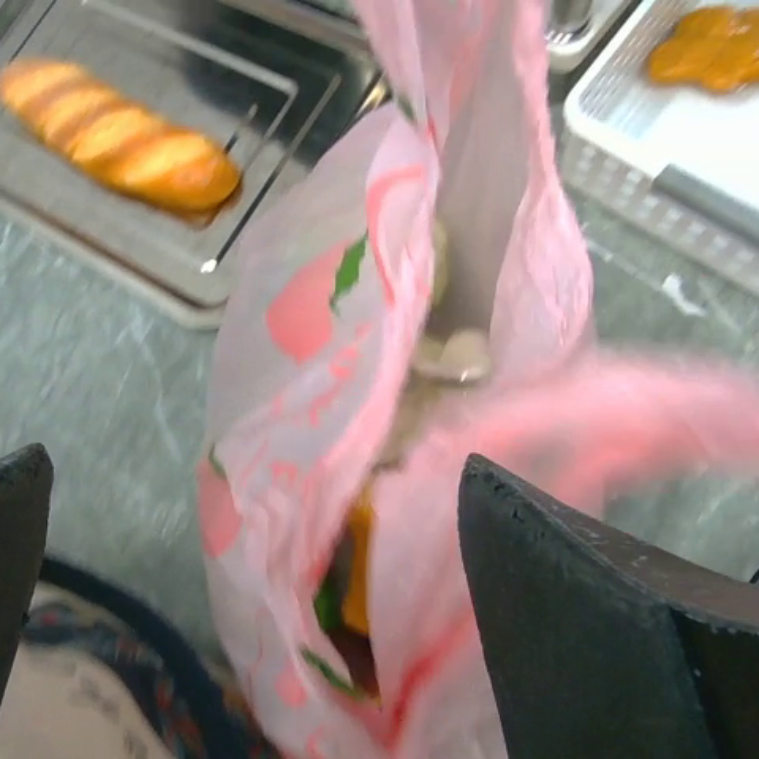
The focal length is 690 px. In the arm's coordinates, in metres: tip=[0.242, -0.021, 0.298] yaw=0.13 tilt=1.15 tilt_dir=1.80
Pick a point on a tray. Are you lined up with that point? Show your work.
Tray: pixel (268, 90)
Where the gripper would land if it went straight down: (375, 529)
Error right in the image ≈ -0.071 m
Error up in the image ≈ 0.323 m
Image right, in the arm's axes = (cos(yaw), sin(yaw)) = (cos(0.13), sin(0.13)) = (0.992, 0.130)
Image up, in the arm's axes = (-sin(yaw), cos(yaw)) = (-0.130, 0.992)
Move = error right · image right + error up · image up = -0.071 · (0.992, 0.130) + 0.323 · (-0.130, 0.992) = (-0.112, 0.311) m
Goal = tip + move = (0.242, -0.021) + (-0.112, 0.311) = (0.130, 0.290) m
Distance to move = √((-0.112)² + 0.311²) = 0.331 m
Lined up (within 0.02 m)? 0.331 ≥ 0.02, so no
